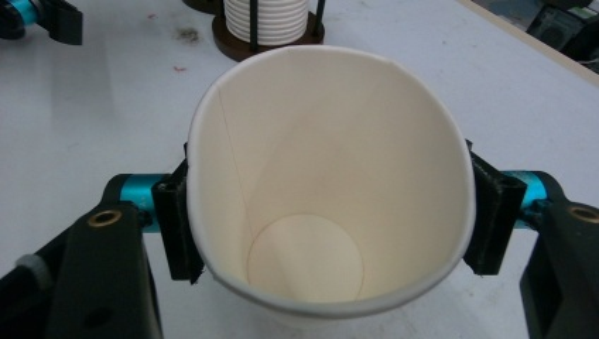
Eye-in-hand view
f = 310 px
the paper cup at (325,175) real width (centimeters): 7
the paper cup at (325,175) depth (centimeters): 14
